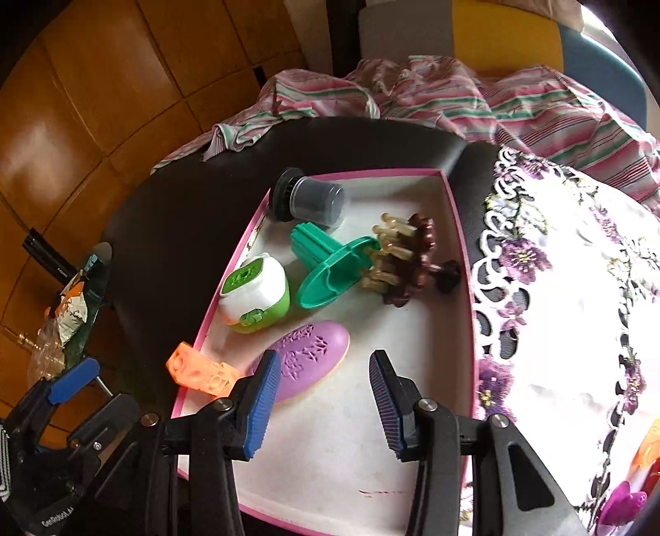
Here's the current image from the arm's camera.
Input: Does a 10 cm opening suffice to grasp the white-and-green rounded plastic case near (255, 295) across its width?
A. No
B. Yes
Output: B
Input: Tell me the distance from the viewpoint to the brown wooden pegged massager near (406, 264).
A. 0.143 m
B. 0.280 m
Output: A
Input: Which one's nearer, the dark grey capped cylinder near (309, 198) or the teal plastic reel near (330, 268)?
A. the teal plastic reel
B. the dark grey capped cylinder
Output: A
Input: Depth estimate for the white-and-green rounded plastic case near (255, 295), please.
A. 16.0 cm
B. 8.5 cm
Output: A
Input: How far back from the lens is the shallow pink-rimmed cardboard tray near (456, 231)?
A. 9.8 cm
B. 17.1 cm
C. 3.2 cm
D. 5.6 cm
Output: B
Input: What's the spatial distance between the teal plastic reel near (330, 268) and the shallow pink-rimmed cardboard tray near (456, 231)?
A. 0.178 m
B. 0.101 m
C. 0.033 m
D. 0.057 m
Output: B
